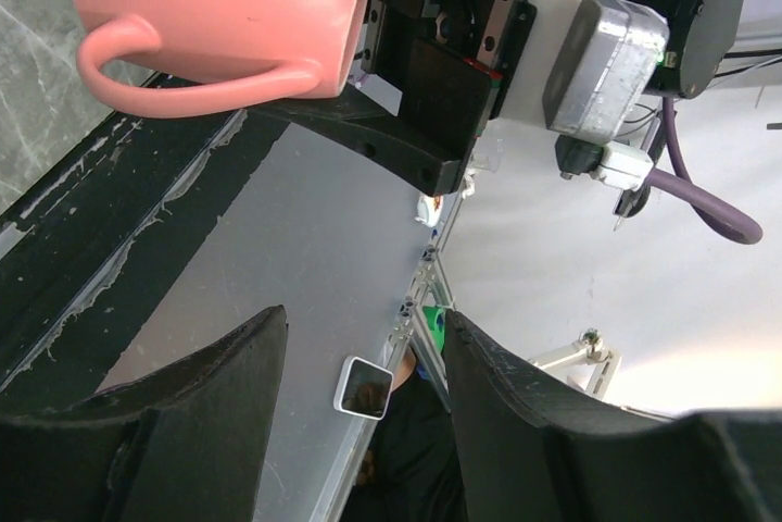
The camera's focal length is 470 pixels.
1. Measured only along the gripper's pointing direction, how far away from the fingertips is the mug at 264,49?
approx. 97 mm
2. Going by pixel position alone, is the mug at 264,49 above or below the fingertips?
above
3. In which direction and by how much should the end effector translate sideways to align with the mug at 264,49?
left by 41 mm
